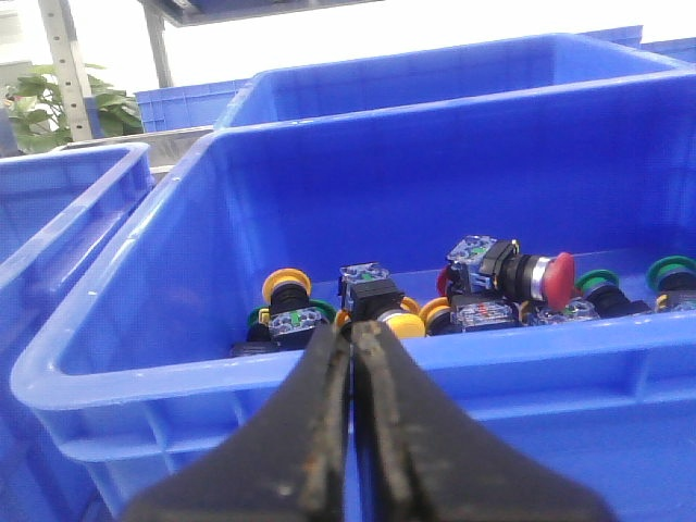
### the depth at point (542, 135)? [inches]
17.8 in

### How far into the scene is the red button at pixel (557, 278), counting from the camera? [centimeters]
34.3 cm

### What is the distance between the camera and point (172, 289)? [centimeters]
31.2 cm

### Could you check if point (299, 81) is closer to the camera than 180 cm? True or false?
true

